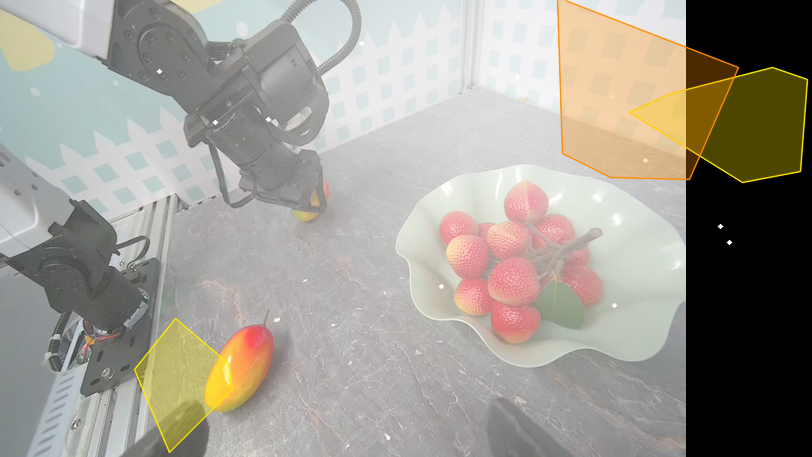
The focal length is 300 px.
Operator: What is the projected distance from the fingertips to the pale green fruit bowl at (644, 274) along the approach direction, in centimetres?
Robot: 14.7 cm
